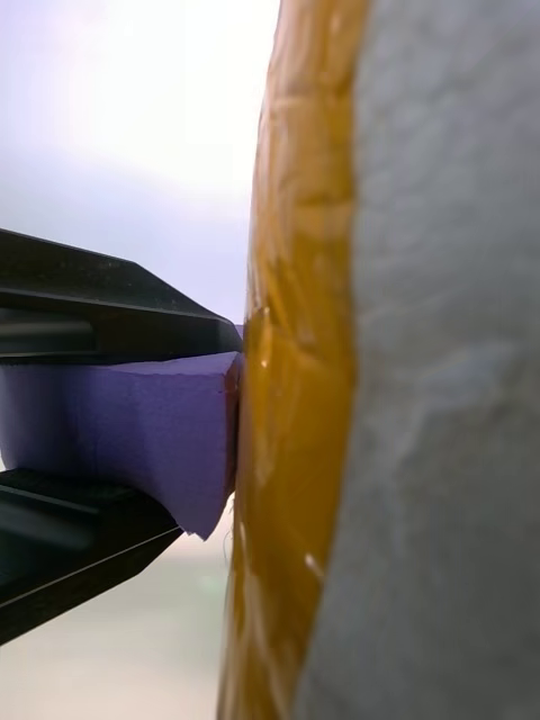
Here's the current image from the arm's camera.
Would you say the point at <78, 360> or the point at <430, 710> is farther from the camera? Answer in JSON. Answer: {"answer": "point at <78, 360>"}
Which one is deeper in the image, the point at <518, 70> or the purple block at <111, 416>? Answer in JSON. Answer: {"answer": "purple block at <111, 416>"}
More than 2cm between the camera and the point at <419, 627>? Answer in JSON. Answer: {"answer": true}
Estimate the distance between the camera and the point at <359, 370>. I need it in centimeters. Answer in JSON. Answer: {"answer_cm": 5.4}
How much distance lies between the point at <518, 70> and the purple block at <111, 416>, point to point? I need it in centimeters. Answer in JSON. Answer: {"answer_cm": 6.4}
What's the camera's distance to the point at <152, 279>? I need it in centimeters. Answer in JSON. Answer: {"answer_cm": 6.6}
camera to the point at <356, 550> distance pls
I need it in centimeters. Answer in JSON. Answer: {"answer_cm": 5.3}
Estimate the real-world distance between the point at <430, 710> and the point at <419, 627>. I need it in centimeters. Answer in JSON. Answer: {"answer_cm": 0.7}
